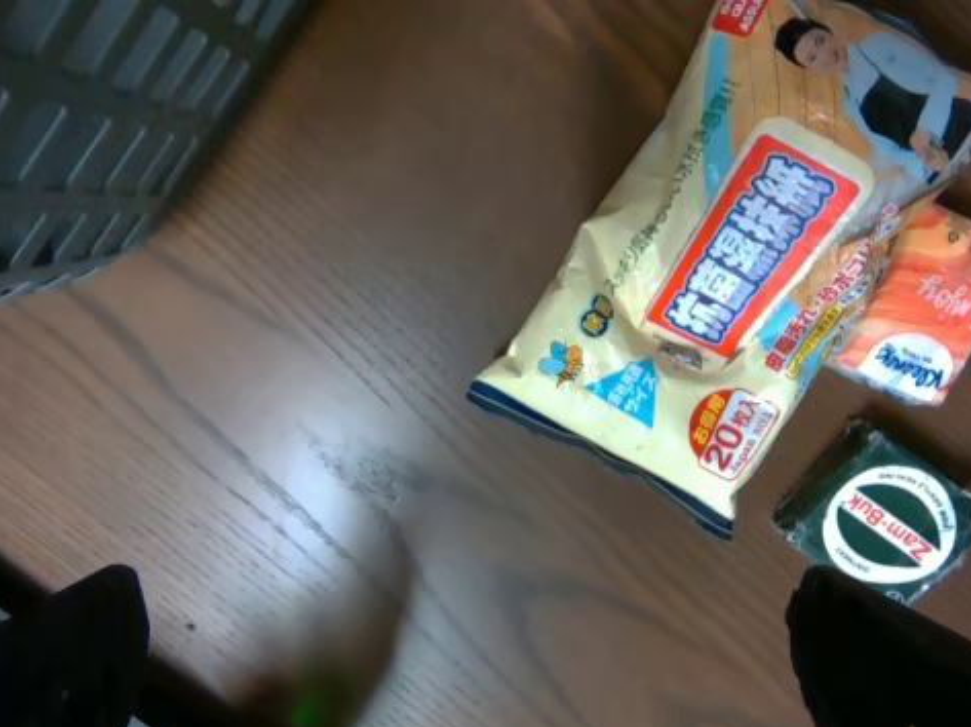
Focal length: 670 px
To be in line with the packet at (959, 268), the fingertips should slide 201 mm to the right.
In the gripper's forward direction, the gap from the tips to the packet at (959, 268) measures 185 mm.
